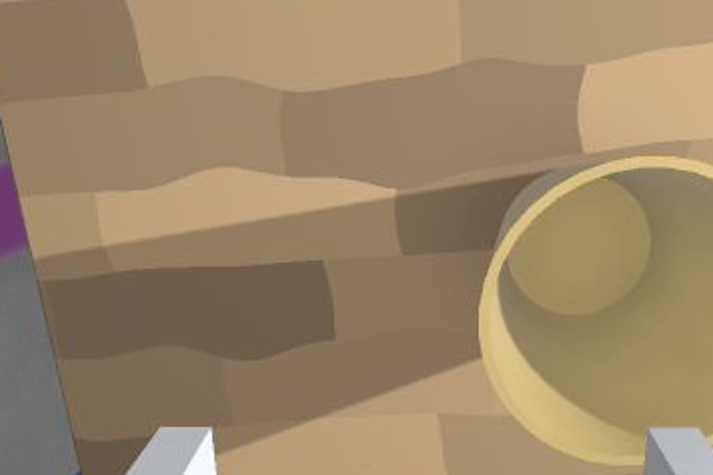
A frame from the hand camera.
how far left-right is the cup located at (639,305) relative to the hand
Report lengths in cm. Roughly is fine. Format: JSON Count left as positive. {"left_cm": -8}
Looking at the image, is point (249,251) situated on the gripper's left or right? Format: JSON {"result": "left"}
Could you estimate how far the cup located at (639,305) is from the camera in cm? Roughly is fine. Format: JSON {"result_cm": 28}
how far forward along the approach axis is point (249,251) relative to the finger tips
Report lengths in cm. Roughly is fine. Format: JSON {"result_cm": 15}
